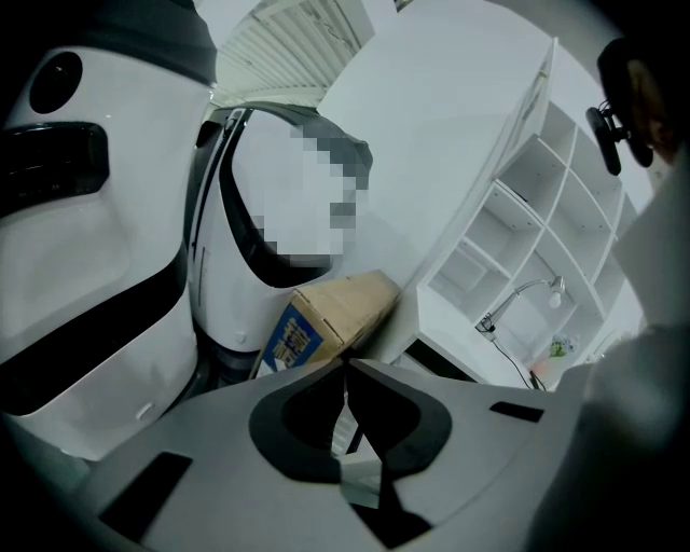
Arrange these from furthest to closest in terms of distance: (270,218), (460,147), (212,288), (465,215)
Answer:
1. (460,147)
2. (465,215)
3. (212,288)
4. (270,218)

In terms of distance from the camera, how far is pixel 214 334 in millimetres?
493

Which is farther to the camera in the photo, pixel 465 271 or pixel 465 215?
pixel 465 271

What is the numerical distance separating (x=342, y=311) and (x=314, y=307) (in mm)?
74

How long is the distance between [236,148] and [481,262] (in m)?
1.043

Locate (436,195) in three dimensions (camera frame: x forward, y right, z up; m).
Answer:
(0.715, 0.475, 0.409)

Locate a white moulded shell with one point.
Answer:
(98,281)

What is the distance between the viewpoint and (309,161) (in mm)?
333

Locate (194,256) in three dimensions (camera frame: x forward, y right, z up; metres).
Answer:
(0.431, -0.494, 0.066)

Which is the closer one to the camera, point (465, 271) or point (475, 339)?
point (475, 339)

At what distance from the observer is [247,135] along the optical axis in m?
0.305

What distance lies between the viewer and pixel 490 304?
0.505 m

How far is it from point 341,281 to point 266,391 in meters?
0.413

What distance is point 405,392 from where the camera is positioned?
6.1 cm

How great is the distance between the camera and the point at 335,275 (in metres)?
1.015

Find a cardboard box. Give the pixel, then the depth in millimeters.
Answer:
(340, 314), 345 millimeters

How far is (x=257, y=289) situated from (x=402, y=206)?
781 mm

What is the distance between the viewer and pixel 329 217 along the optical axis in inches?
18.81

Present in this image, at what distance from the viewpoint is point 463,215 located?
576 mm
